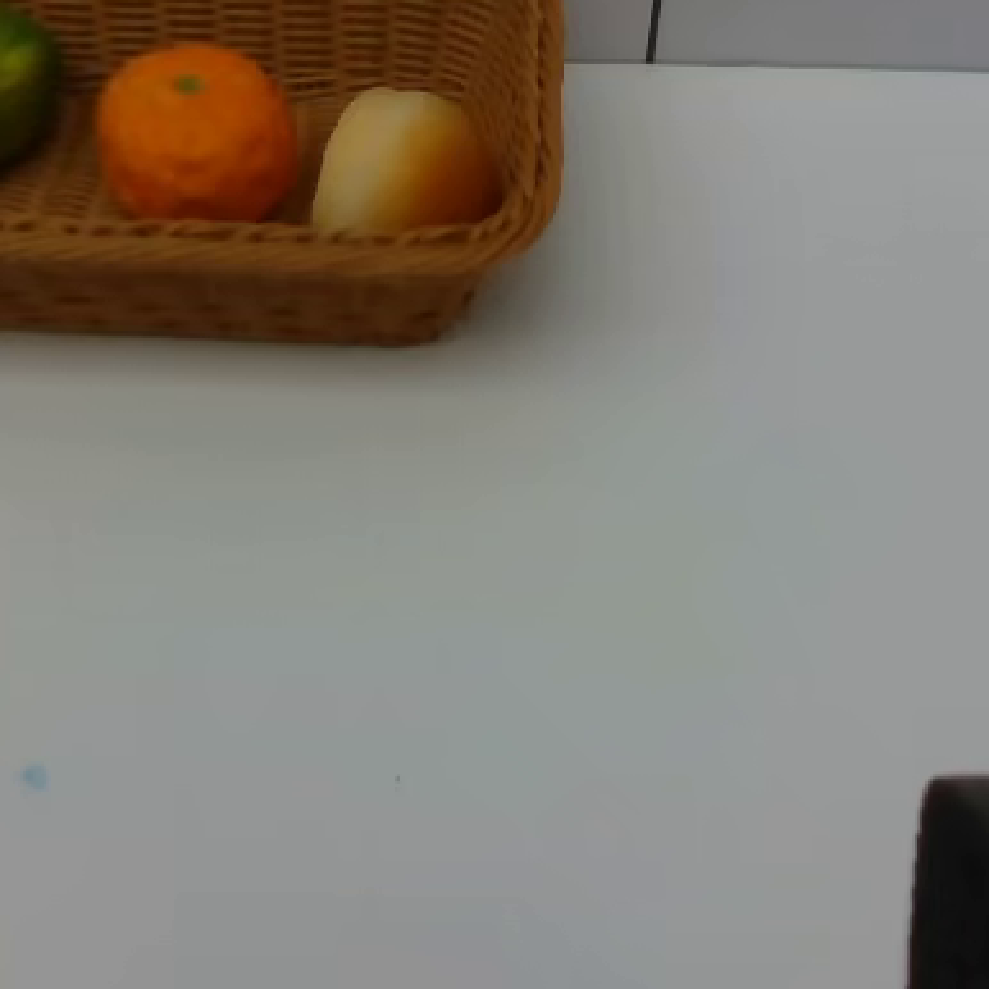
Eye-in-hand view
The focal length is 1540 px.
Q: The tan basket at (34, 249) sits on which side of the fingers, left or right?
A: left
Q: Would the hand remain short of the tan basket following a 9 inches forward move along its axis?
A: yes
